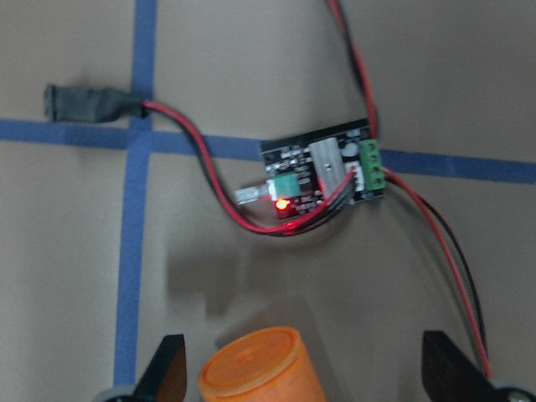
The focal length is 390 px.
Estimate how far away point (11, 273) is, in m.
0.18
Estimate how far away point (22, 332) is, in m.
0.18
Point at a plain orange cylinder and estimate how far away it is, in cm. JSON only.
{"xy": [265, 366], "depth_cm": 14.8}
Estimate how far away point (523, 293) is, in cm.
18.6
